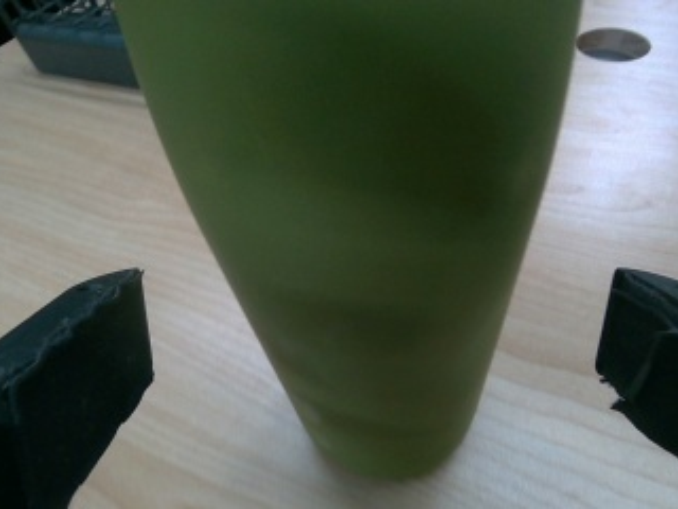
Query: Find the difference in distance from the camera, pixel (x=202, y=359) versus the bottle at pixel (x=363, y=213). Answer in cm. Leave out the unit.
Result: 14.0
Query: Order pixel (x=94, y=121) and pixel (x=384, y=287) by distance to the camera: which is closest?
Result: pixel (x=384, y=287)
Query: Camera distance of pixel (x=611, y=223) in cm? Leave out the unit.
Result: 23.4
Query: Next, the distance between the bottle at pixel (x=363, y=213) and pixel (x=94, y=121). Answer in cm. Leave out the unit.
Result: 35.8
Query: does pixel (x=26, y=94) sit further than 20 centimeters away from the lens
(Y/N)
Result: Y
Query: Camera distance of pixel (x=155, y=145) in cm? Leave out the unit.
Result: 32.6
